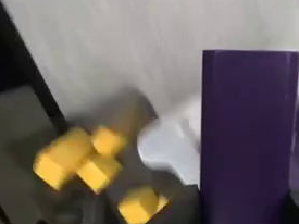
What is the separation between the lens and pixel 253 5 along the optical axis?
0.925ft

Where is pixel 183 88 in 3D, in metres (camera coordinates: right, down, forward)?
(0.033, -0.022, 0.341)

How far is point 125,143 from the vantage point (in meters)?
0.356

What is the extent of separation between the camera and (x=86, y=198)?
0.428 m

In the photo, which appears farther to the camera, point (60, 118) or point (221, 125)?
point (60, 118)

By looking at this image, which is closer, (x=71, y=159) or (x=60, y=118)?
(x=71, y=159)

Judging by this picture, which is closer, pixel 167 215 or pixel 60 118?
pixel 167 215

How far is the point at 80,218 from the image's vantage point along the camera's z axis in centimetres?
42.4

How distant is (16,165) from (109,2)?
1.673 m

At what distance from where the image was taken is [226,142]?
0.087 m

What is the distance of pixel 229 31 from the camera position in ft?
0.981

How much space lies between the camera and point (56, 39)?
39.1cm

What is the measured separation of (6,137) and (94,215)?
4.906 feet

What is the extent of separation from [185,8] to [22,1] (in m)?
0.180

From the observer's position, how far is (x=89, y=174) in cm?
39.1

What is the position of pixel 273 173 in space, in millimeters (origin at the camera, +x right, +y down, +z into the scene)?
(32, 16, 86)

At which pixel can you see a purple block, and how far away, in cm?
(247, 172), 8.7 cm

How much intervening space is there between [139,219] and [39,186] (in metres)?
0.125
